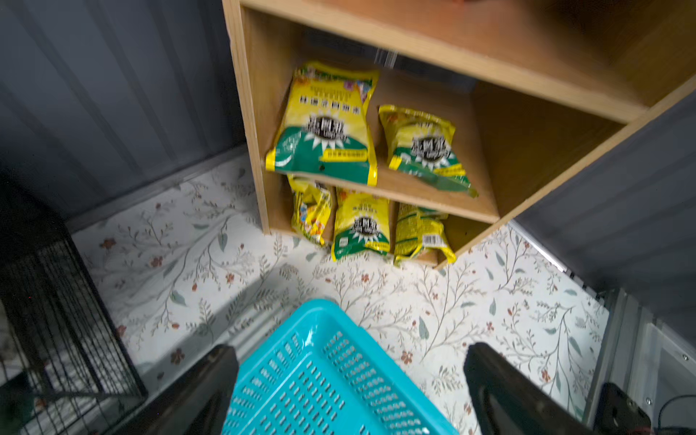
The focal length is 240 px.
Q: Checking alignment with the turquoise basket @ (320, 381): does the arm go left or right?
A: From what I can see, left.
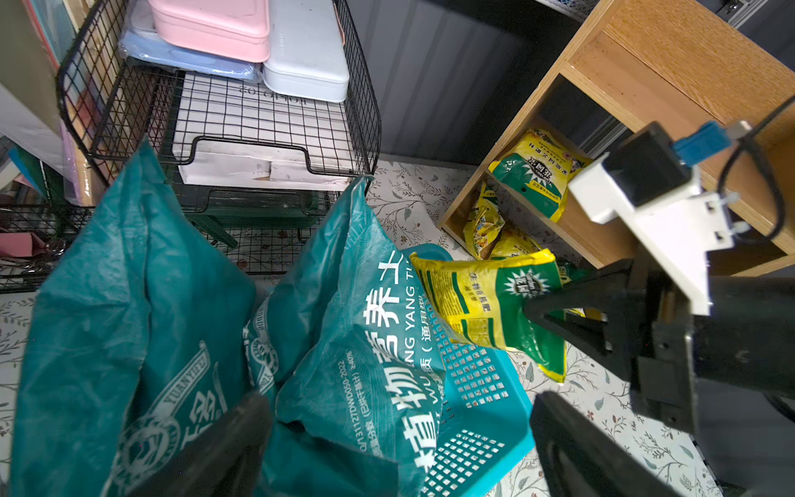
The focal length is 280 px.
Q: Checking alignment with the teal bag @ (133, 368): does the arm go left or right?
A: From what I can see, left.
